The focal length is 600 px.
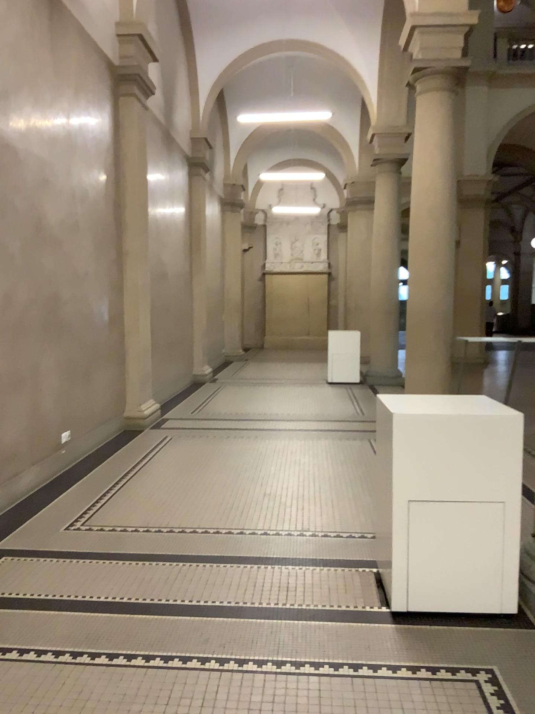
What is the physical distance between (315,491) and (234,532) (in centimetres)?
99

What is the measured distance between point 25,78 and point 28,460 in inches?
117

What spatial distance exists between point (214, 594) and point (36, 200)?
3383 mm

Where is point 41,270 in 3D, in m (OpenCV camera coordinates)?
(-1.86, -0.69, 4.88)

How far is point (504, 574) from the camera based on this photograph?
2.86 metres

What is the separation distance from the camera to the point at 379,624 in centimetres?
278

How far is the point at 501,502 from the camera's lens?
2830 millimetres

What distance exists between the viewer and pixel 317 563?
3.45m

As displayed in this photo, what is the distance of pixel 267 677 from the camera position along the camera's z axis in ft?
7.87

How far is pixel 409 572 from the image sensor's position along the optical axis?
9.45 feet

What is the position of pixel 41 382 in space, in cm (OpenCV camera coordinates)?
(-187, 22, 490)

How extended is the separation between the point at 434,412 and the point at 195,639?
4.98 ft

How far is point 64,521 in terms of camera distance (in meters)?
4.13

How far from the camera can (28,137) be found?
4.66 metres

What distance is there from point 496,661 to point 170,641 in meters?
1.41

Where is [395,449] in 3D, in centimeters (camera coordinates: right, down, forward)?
(60, 45, 282)

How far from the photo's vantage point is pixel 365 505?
4.39m

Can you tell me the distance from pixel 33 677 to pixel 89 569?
1002 mm
